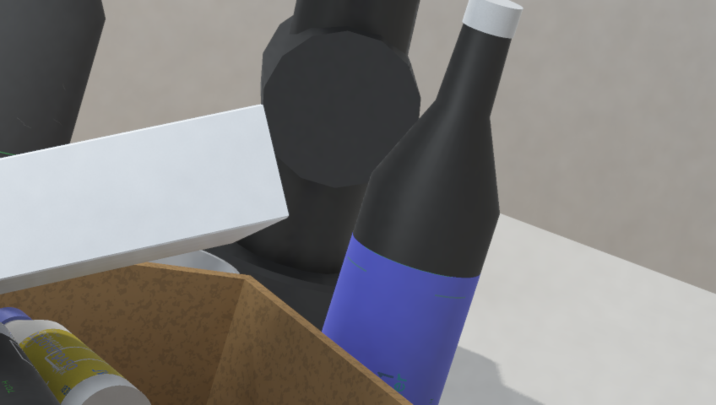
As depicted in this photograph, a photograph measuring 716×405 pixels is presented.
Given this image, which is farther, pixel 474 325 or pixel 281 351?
pixel 474 325

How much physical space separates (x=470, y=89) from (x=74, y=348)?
309mm

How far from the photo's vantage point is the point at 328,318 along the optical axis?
1652 millimetres

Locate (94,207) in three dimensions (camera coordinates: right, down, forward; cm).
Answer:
(-12.0, 0.2, 133.2)

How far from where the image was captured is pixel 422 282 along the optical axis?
161.4 centimetres

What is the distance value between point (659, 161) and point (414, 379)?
10.271ft

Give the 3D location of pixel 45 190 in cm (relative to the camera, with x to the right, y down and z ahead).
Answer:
(-14.3, -0.6, 132.7)

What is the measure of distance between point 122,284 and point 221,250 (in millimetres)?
424

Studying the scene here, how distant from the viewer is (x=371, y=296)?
1.622m

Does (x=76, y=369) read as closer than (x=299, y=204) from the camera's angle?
Yes

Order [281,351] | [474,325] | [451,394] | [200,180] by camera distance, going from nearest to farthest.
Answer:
[200,180], [281,351], [451,394], [474,325]

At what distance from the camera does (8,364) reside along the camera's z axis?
4.459 ft

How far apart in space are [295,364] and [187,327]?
78mm

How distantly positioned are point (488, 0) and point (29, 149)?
265 millimetres

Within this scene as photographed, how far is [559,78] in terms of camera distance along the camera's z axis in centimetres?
458.9

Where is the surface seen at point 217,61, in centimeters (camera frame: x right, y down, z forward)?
(-20.9, -21.0, 432.5)

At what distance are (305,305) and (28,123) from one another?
446 mm

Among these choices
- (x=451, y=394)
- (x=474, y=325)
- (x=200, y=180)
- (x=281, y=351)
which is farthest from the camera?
(x=474, y=325)

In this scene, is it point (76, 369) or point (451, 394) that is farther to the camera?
point (451, 394)

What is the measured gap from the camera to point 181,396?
5.275 feet

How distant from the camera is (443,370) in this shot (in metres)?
1.646

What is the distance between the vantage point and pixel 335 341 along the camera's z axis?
163.8cm

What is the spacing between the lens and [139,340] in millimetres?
1581
